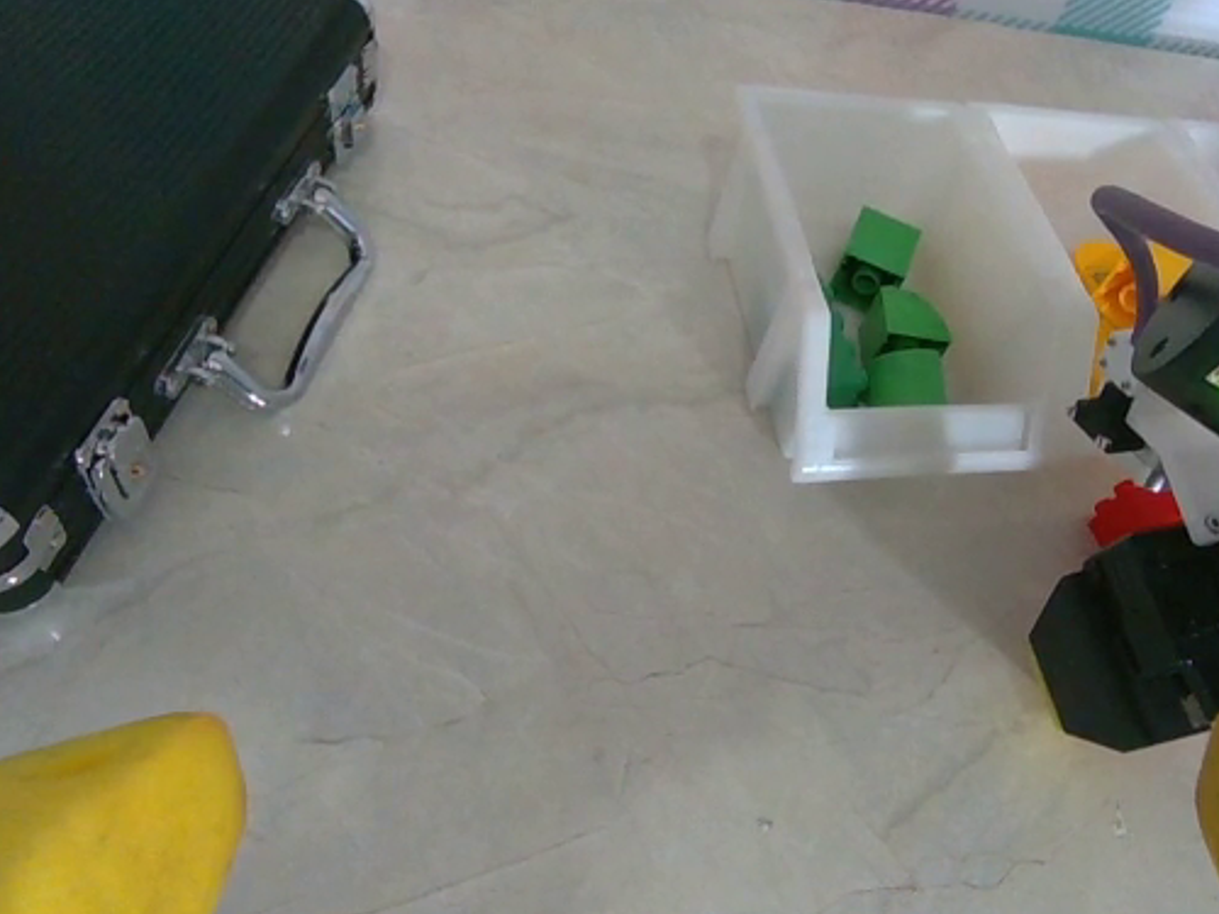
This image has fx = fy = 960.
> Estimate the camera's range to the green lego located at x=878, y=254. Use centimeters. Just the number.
45.8
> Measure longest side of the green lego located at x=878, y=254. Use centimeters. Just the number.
4.8
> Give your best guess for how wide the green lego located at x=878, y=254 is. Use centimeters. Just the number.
3.1
